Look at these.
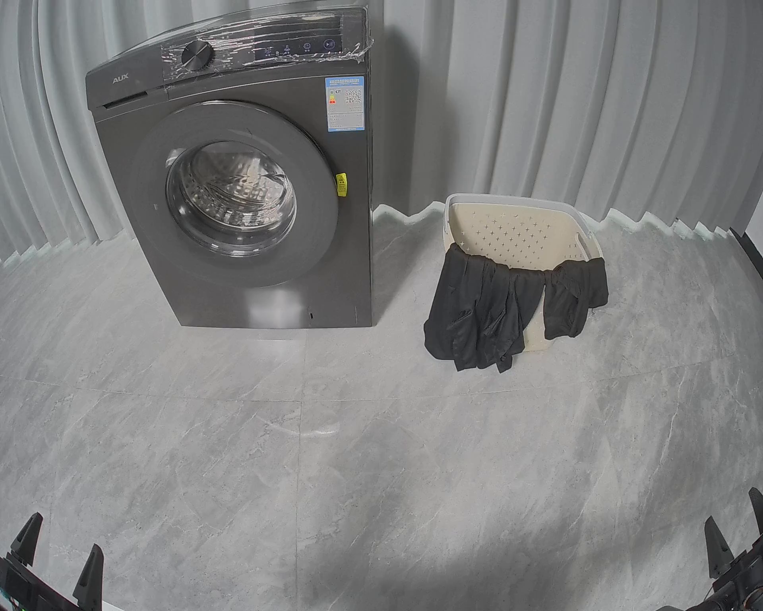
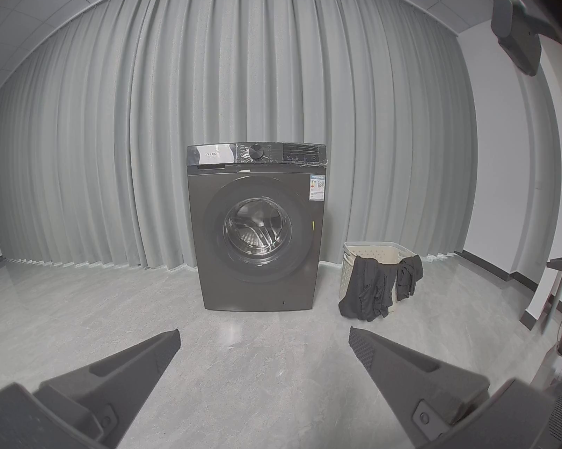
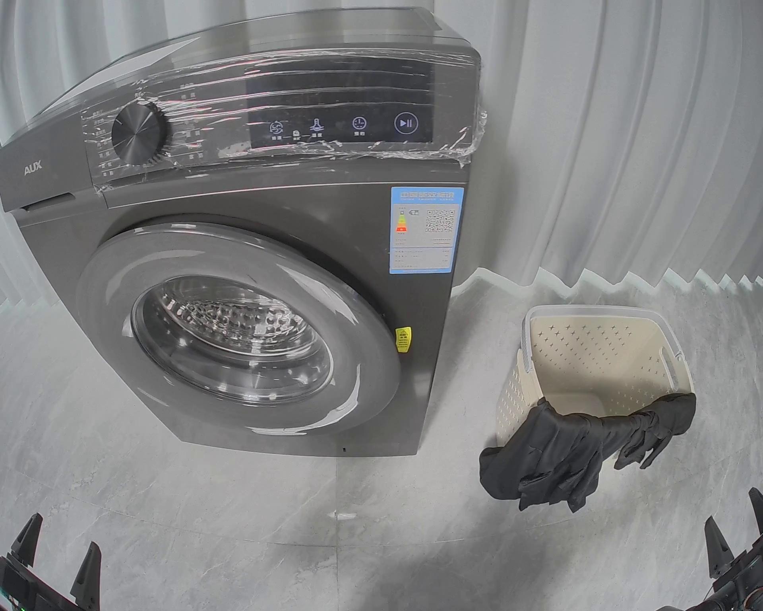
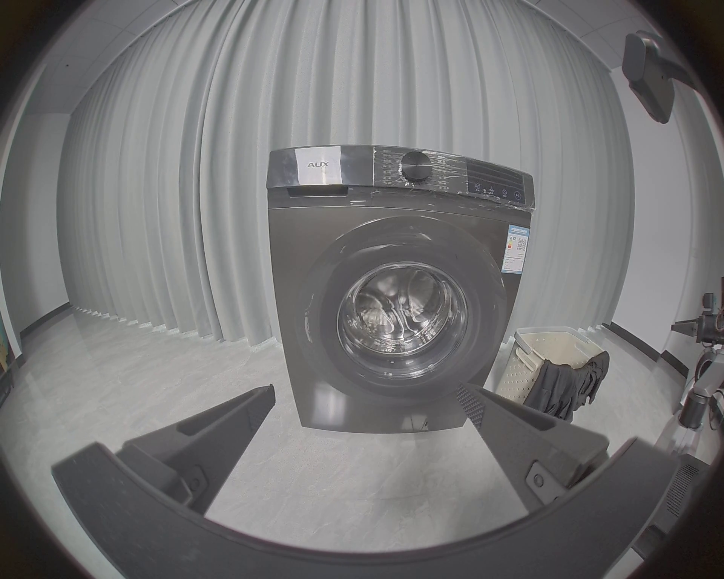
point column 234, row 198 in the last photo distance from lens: 0.79 meters
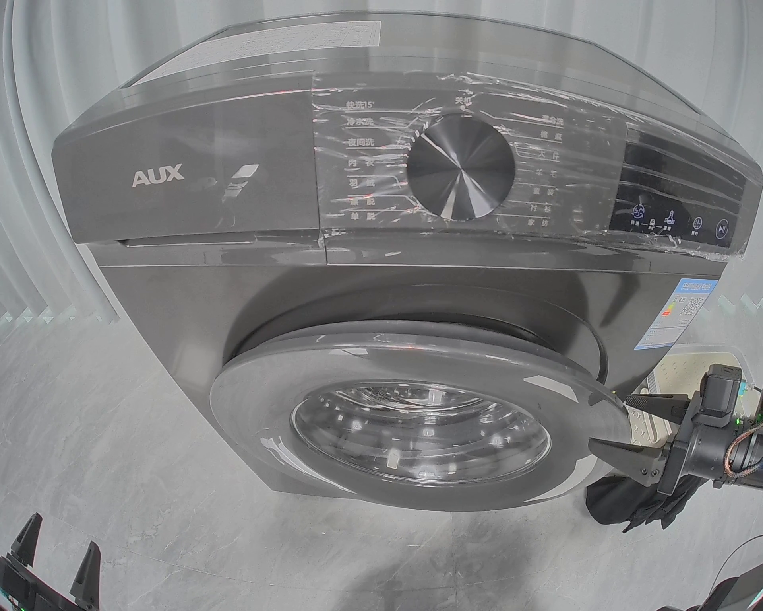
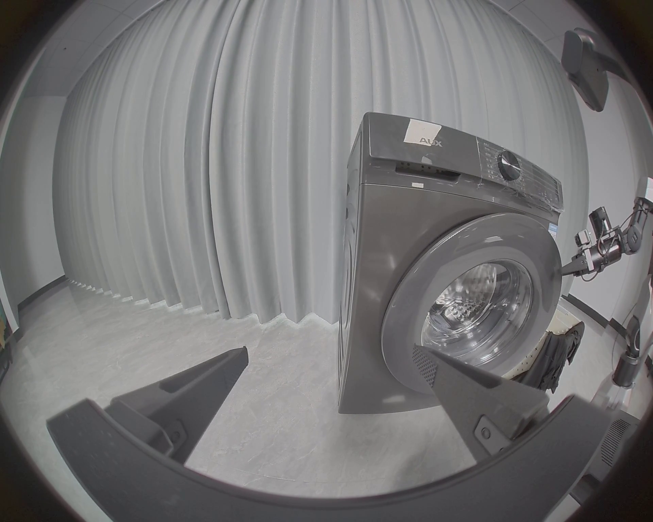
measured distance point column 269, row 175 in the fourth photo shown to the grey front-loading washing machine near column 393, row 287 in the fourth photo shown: 0.35 meters
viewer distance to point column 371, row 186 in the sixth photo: 0.27 meters
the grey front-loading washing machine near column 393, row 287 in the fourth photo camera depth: 0.44 meters
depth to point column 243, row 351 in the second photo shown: 0.65 meters
